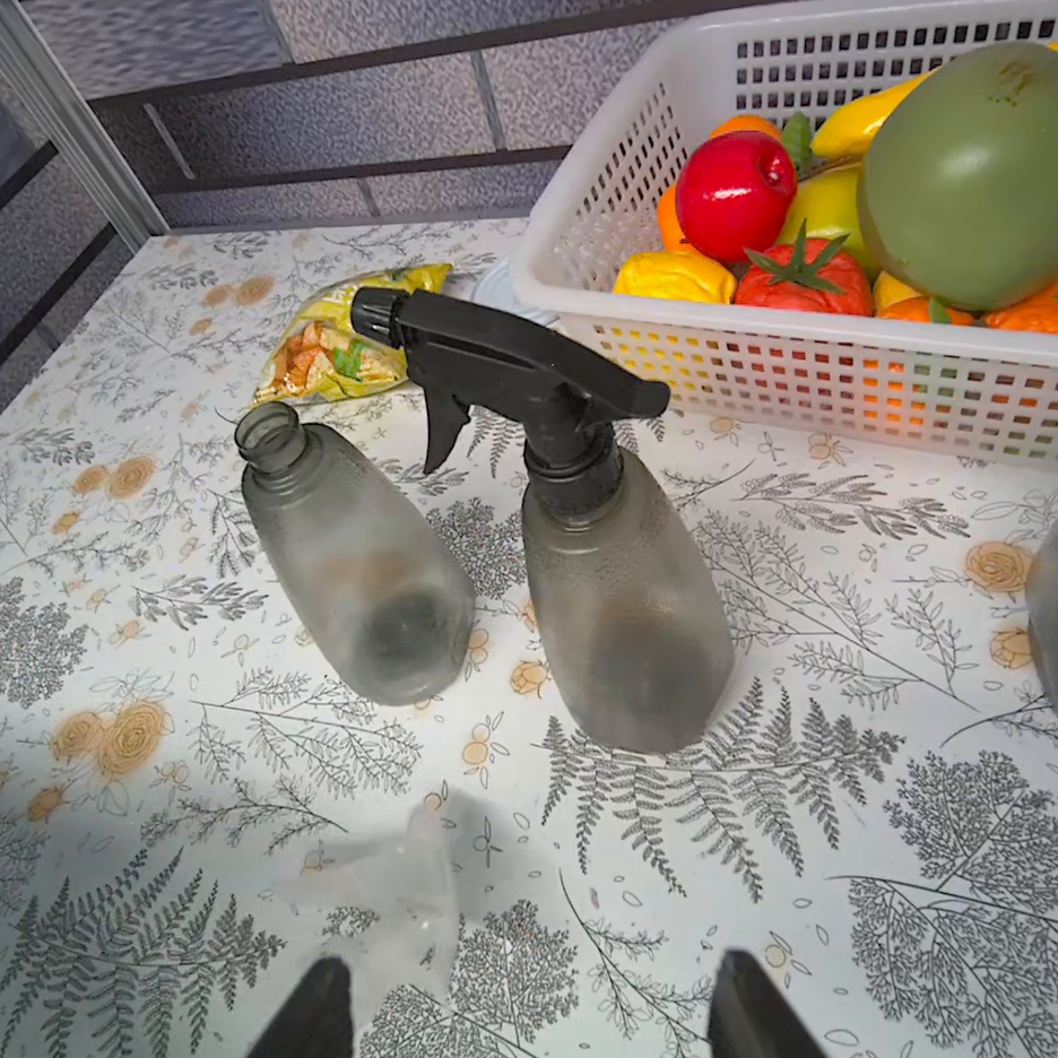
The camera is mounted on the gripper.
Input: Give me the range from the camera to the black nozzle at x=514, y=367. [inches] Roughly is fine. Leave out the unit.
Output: 8
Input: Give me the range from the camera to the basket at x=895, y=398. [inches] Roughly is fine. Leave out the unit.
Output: 14
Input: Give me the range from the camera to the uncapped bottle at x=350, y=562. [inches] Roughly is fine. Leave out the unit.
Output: 13
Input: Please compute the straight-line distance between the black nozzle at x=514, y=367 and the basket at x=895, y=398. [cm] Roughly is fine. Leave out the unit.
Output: 23
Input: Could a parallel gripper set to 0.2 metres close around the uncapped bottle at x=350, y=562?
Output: Yep.
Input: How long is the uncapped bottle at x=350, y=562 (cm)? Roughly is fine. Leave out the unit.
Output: 16
